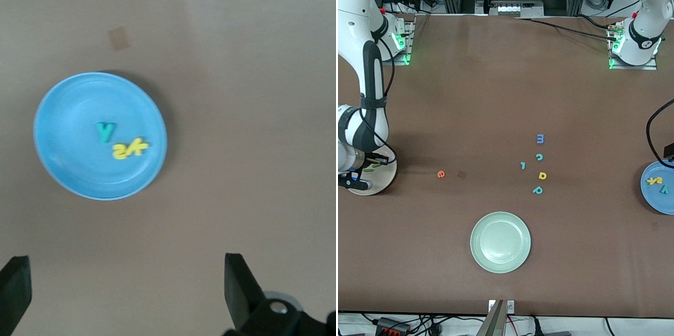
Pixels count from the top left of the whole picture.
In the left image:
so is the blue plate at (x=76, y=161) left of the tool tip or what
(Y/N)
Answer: Y
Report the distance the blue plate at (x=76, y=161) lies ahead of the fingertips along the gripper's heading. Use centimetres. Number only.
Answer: 35.5
